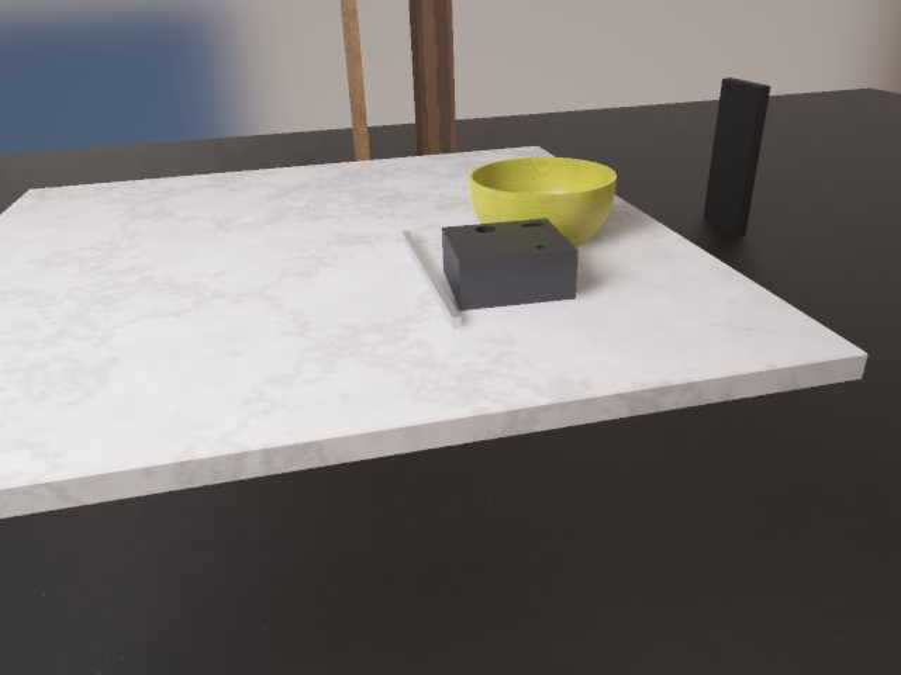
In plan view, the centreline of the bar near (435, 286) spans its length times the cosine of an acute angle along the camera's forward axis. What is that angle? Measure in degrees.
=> Approximately 13°.
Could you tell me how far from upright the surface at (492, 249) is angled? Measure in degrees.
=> Approximately 90°.
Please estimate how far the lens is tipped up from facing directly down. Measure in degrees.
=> Approximately 63°.
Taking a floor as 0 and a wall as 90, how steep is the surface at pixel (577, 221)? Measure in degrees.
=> Approximately 75°.
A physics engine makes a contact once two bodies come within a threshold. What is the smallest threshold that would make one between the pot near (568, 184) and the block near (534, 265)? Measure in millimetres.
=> Approximately 12 mm.
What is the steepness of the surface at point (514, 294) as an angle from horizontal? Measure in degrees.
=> Approximately 90°.
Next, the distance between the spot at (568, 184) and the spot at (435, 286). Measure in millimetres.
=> Approximately 338 mm.
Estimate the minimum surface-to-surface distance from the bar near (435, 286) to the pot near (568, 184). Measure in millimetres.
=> Approximately 89 mm.
